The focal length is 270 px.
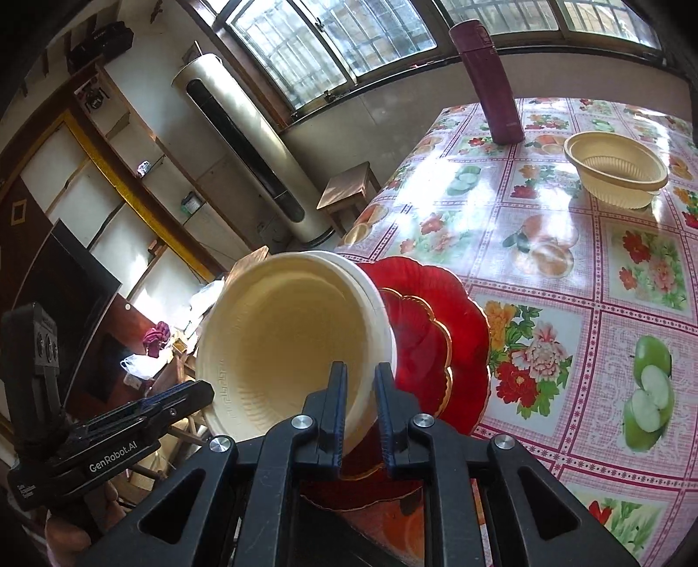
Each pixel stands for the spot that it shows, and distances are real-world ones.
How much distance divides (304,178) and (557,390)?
6.367ft

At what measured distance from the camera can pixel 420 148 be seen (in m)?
0.449

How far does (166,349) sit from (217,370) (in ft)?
5.475

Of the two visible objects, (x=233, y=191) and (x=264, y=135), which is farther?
(x=233, y=191)

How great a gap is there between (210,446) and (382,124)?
164.5cm

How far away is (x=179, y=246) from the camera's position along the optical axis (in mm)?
1528

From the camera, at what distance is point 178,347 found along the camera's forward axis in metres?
1.375

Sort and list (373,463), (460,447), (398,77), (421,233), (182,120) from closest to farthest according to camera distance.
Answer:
1. (460,447)
2. (373,463)
3. (421,233)
4. (398,77)
5. (182,120)

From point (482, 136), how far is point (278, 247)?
1969mm

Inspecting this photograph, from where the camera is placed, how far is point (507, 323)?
18.9 cm

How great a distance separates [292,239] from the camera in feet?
7.270

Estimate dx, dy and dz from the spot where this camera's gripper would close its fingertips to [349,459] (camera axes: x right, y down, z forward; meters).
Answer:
(-0.006, 0.067, 0.024)

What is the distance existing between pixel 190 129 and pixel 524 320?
2189 millimetres

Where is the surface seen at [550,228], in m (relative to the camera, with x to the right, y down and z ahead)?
(0.197, -0.073, 0.214)

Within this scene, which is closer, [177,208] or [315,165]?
[177,208]

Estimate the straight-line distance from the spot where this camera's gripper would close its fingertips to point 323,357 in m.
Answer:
0.053

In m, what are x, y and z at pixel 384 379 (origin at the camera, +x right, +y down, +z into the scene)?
(0.011, 0.033, 0.108)

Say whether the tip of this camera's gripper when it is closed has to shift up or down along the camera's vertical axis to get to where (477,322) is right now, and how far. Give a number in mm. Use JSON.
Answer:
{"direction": "up", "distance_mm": 23}

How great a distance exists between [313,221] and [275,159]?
0.545 m

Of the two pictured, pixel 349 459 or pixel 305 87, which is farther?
pixel 305 87

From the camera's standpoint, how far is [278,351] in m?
0.191

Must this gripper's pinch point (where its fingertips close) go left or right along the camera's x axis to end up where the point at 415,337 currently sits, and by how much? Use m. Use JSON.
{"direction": "right", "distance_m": 0.045}

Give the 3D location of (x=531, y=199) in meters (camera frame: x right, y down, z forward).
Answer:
(0.203, -0.118, 0.249)

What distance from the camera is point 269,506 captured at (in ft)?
0.152

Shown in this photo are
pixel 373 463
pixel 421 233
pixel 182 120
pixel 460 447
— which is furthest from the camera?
pixel 182 120

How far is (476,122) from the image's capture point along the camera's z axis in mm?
436

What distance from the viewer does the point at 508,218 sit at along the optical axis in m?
0.252
